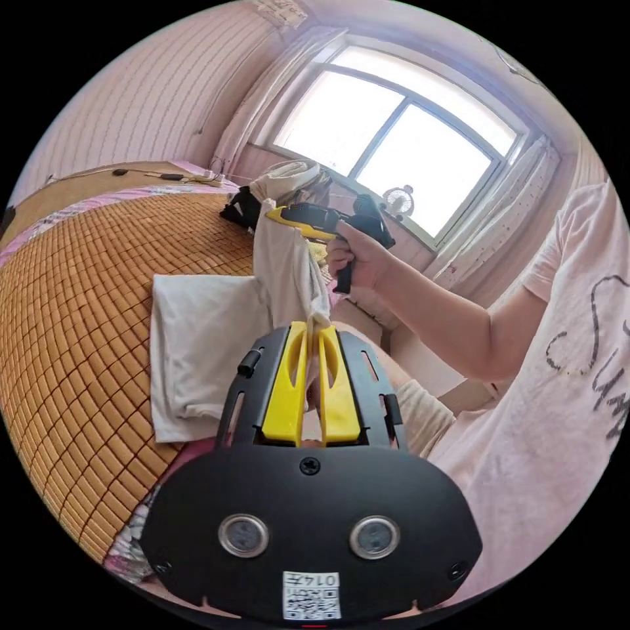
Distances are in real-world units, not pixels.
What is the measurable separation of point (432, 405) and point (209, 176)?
162.9cm

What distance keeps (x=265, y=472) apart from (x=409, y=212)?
186.9 cm

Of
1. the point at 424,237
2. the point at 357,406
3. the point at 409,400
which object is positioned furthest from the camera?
the point at 424,237

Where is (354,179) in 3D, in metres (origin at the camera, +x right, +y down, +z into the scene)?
(0.342, -1.361, 1.451)

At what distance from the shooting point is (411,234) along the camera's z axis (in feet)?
4.776

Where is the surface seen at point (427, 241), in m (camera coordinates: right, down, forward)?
(1.007, -0.745, 1.454)

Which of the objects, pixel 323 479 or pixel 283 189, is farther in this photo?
pixel 283 189

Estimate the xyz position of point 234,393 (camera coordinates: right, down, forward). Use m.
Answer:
(-0.036, 0.031, 0.071)

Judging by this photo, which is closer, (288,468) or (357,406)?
(288,468)

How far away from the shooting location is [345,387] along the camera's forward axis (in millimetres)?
78

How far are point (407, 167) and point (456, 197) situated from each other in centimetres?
53.8

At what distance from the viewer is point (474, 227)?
3.773 feet

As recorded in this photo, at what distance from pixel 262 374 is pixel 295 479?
48 millimetres

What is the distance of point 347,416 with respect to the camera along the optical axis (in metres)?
0.066

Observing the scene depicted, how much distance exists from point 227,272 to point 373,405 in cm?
49.6

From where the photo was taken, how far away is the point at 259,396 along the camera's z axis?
7.1 centimetres

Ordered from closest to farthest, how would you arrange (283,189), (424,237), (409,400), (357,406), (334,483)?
1. (334,483)
2. (357,406)
3. (409,400)
4. (283,189)
5. (424,237)

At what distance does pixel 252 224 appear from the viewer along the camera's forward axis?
2.194 ft

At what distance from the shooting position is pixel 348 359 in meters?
0.091

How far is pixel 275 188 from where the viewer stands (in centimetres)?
52.4

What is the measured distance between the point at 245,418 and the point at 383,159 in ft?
6.782

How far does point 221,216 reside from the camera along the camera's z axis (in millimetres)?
676

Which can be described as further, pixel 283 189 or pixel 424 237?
pixel 424 237
